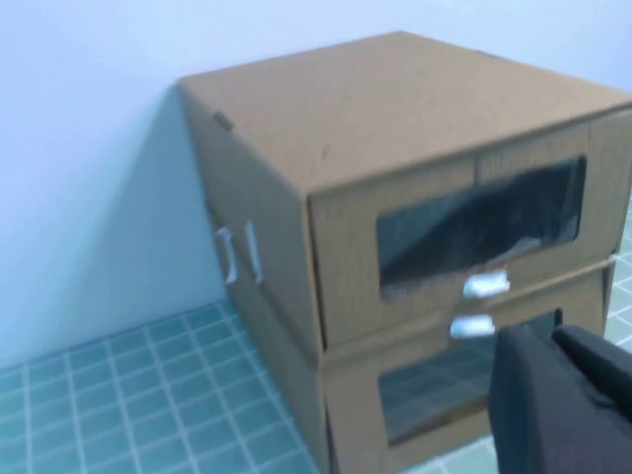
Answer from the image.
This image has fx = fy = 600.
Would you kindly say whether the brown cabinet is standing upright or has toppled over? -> The brown cabinet is standing upright.
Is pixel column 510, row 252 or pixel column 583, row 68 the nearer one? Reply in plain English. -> Pixel column 510, row 252 is in front.
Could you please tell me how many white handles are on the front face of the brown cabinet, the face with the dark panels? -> There are two white handles on the front face.
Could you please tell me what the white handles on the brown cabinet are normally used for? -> Pulling it open
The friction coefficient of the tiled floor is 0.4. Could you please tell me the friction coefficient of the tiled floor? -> The friction coefficient of the tiled floor is 0.4.
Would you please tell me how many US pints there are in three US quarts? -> There are six US pints in three US quarts.
